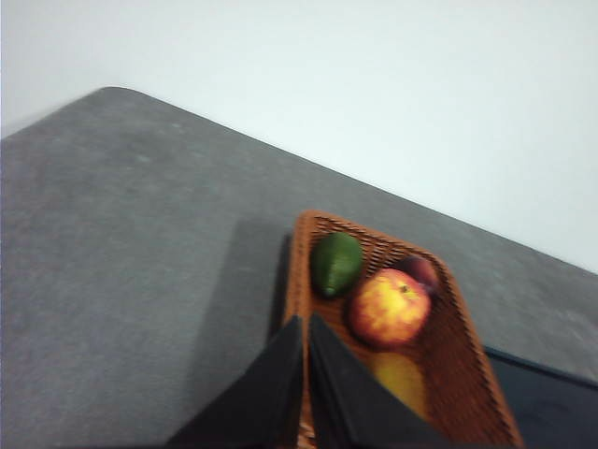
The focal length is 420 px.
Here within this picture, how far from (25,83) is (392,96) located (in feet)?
1.97

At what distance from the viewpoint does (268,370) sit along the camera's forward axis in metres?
0.09

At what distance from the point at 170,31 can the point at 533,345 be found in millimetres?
687

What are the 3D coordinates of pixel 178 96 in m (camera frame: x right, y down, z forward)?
(-0.211, -0.213, 0.708)

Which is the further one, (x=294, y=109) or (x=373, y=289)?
(x=294, y=109)

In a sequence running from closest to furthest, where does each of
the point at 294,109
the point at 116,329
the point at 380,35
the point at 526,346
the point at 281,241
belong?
the point at 116,329 < the point at 281,241 < the point at 526,346 < the point at 380,35 < the point at 294,109

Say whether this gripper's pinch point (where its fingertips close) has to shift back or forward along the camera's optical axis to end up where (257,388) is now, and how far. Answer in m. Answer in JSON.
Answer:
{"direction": "back", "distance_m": 0.040}

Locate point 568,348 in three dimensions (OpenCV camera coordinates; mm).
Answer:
(367, 173, 596)

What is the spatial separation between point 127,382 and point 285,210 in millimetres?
331

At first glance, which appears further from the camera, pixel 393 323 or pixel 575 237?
pixel 575 237

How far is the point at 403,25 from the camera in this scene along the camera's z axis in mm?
640

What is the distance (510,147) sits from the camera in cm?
74.7

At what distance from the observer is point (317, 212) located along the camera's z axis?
487mm

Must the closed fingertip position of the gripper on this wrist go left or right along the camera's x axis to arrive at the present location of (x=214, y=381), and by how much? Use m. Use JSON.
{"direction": "left", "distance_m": 0.072}

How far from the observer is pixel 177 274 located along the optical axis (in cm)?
40.4

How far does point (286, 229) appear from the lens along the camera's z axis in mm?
547

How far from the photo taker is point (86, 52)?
26.43 inches

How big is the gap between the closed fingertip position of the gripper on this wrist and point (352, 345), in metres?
0.30

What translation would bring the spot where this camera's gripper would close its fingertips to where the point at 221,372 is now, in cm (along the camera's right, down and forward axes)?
(-6.8, 8.7, 21.3)

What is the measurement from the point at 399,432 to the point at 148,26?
2.356ft

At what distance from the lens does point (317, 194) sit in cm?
67.3

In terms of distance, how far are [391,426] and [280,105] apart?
684 millimetres

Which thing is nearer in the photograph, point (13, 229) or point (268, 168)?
point (13, 229)

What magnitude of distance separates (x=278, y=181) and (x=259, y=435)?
593mm

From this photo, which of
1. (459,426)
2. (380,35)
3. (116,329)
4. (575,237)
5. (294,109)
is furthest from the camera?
(575,237)

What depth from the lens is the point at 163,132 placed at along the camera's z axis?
0.63m

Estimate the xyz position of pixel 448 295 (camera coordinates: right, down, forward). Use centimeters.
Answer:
(15.4, 7.6, 46.2)
